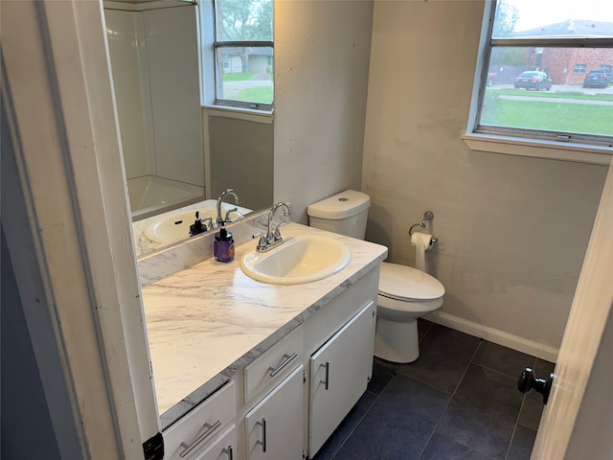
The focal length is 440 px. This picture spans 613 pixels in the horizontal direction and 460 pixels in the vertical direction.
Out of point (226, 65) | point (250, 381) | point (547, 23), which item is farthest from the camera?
point (547, 23)

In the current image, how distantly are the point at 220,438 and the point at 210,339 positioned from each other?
26 cm

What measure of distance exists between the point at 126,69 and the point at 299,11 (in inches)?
34.2

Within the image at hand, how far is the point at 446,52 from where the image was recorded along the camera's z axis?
226 cm

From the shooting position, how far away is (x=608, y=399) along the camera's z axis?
46 centimetres

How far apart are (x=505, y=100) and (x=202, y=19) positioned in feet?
5.12

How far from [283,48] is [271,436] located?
149 centimetres

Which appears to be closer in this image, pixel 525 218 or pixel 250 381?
pixel 250 381

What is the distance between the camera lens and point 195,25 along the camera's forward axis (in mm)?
1557

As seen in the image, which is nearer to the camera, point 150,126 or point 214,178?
point 150,126

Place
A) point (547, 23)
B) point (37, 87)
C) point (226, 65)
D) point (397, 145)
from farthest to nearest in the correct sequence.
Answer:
point (397, 145) → point (547, 23) → point (226, 65) → point (37, 87)

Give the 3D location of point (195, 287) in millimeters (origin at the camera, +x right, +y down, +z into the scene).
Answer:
(-375, 197, 1507)

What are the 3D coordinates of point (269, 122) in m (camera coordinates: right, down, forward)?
(-0.16, -0.46, 1.91)

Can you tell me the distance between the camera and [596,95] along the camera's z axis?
2035 mm

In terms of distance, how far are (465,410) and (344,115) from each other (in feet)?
5.24

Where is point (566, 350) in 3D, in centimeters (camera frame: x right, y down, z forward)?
(48, 22, 83)

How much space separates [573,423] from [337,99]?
6.59 ft

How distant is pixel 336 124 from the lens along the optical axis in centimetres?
236

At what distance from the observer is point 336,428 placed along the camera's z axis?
1.94 meters

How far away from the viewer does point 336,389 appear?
1.77 metres

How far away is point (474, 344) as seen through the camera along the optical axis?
2562 mm

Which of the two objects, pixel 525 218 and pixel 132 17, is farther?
pixel 525 218

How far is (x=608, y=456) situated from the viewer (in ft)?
1.54
